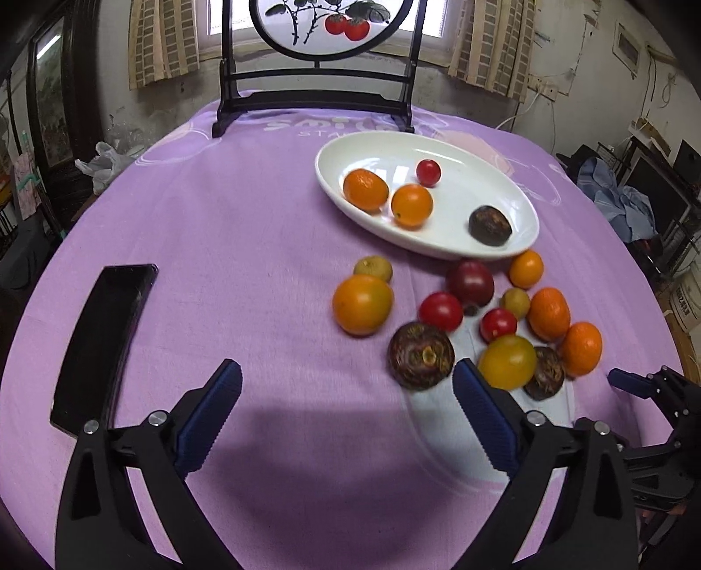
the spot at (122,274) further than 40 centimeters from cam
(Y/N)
N.
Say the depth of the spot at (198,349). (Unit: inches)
6.2 inches.
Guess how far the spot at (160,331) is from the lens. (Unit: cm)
16.0 centimeters.
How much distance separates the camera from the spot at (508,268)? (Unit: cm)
22.9 centimeters.
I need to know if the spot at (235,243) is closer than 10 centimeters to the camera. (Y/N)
N.
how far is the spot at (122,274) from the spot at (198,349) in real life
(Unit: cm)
11.6 centimeters.
